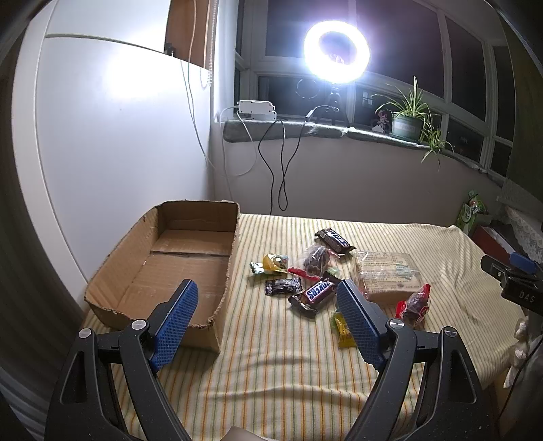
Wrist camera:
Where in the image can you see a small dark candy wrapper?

x=283, y=287

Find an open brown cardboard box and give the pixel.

x=190, y=268

